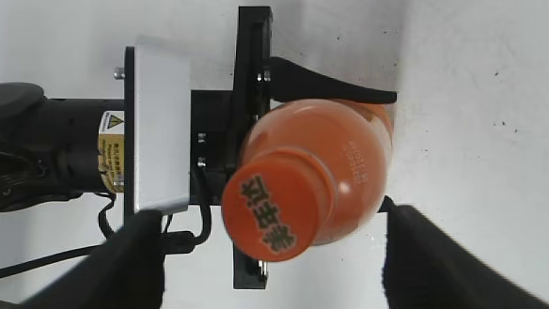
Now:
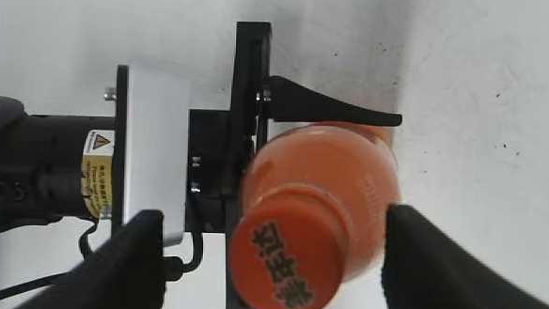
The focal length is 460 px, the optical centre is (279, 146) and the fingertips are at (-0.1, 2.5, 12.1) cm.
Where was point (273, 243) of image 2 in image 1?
[258, 194]
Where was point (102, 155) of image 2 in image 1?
[116, 134]
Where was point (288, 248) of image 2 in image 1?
[272, 198]
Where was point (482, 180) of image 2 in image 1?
[482, 158]
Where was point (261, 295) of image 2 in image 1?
[250, 240]
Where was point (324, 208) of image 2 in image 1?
[307, 166]
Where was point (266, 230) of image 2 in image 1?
[253, 183]
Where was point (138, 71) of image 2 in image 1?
[143, 51]
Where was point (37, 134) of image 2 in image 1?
[56, 116]
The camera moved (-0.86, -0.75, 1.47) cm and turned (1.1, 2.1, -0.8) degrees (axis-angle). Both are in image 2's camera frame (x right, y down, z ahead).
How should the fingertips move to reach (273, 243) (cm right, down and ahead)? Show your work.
Match in image 1: (258, 194)
Lens distortion: small
Without the rotation = (258, 194) rotated by (-1.1, -2.1, 0.8) degrees = (240, 203)
Parallax in y = 203 − 243 = -40 px
Pixels from centre = 203 − 146 = 57 px
Depth = (focal length × move down − pixels from centre × move ahead) / parallax = (460 × (-0.75) − 57 × 1.47) / (-40) = (-345 − 83.79) / (-40) = -428.79 / (-40) = 10.7 cm
Right of the camera = (x − centre x) × depth / focal length = (273 − 279) × 10.7 / 460 = -0.1 cm
Down from the camera = (y − centre y) × depth / focal length = (243 − 146) × 10.7 / 460 = 2.3 cm
From the fingertips = (right, down, depth) − fingertips = (-0.1, 2.3, 10.7) − (-0.1, 2.5, 12.1) = (0.0, -0.2, -1.4) cm
Between the fingers? yes
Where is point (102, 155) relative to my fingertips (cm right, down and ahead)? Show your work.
Match in image 1: (116, 134)
Lens distortion: small
Without the rotation = (116, 134) rotated by (-1.1, -2.1, 0.8) degrees = (97, 140)
Parallax in y = 140 − 155 = -15 px
Pixels from centre = 140 − 146 = -6 px
Depth = (focal length × move down − pixels from centre × move ahead) / parallax = (460 × (-0.75) − (-6) × 1.47) / (-15) = (-345 − (-8.82)) / (-15) = -336.18 / (-15) = 22.4 cm
Right of the camera = (x − centre x) × depth / focal length = (102 − 279) × 22.4 / 460 = -8.6 cm
Down from the camera = (y − centre y) × depth / focal length = (155 − 146) × 22.4 / 460 = 0.4 cm
From the fingertips = (right, down, depth) − fingertips = (-8.6, 0.4, 22.4) − (-0.1, 2.5, 12.1) = (-8.5, -2.1, 10.3) cm
Between the fingers? no
